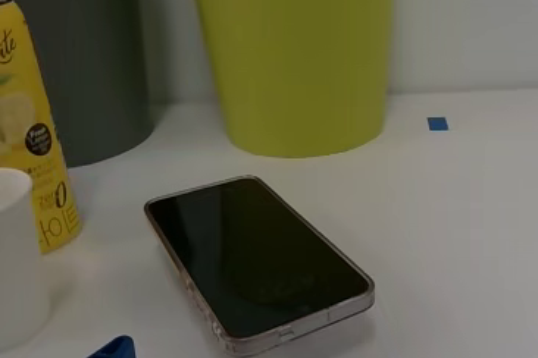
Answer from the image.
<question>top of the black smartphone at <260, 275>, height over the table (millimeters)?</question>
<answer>40 millimetres</answer>
